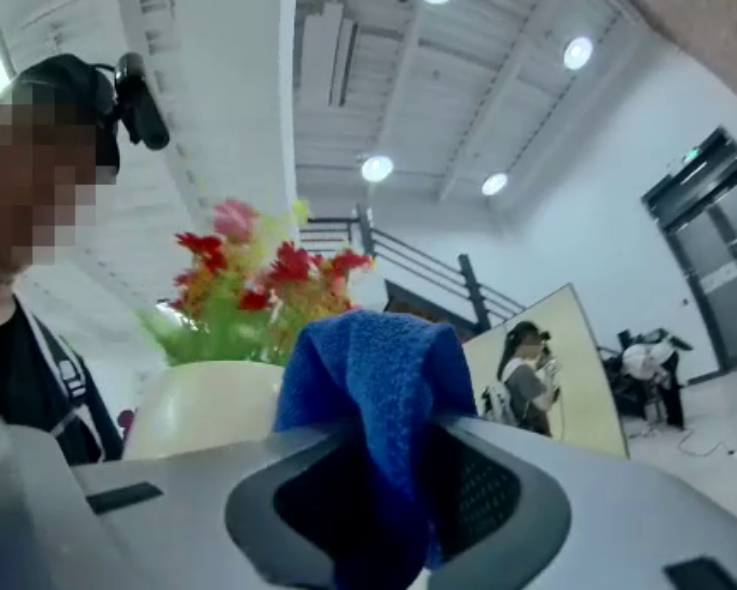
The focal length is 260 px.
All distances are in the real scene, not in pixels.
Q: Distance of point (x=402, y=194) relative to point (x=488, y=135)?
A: 2.46 m.
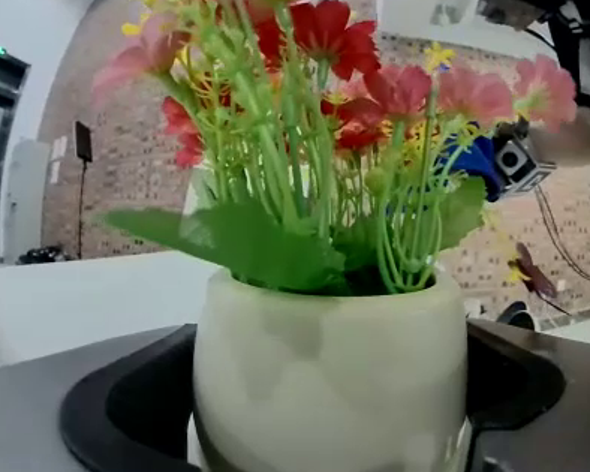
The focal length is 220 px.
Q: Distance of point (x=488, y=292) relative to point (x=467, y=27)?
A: 2.31 m.
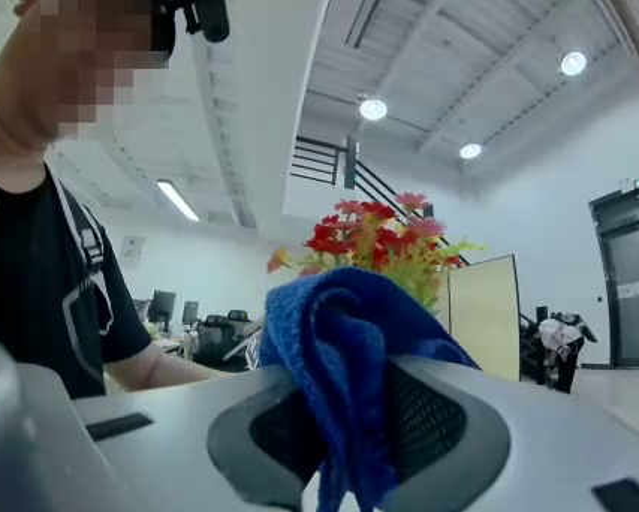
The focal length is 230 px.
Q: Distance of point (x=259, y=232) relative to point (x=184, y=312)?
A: 1.77 m.
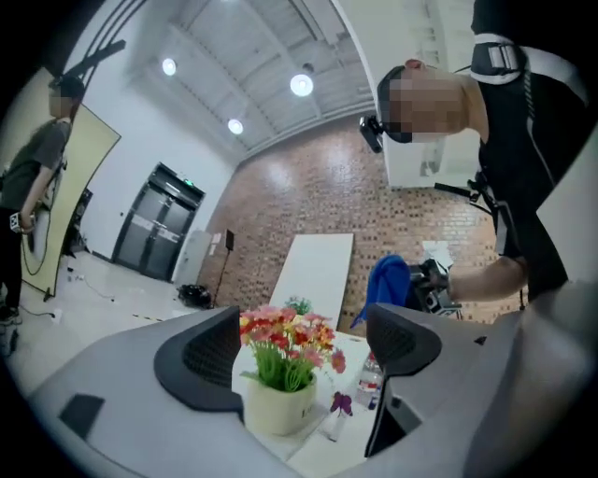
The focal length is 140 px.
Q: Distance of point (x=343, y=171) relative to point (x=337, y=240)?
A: 1.36 m.
